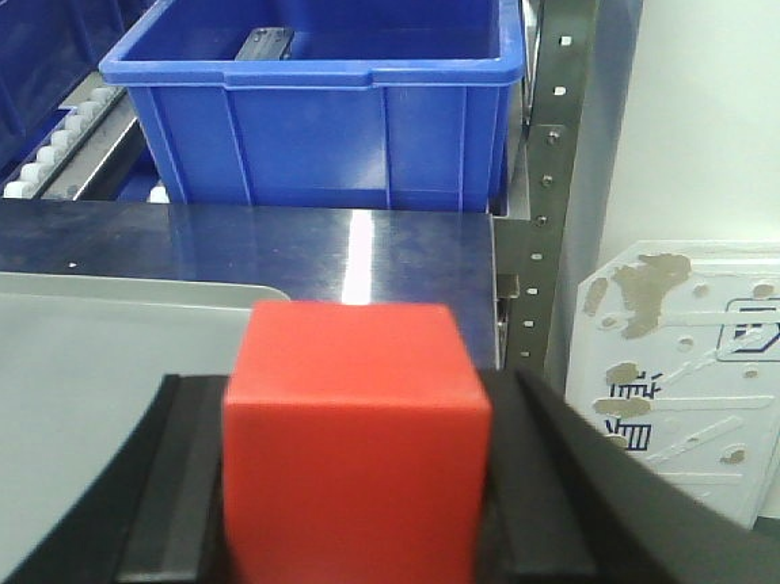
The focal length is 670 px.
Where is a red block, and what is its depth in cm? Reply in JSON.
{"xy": [356, 413], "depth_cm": 8.1}
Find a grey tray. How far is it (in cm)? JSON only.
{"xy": [40, 367], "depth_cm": 45.0}
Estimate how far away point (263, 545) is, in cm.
7.6
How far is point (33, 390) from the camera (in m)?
0.43
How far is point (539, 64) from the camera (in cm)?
64.4
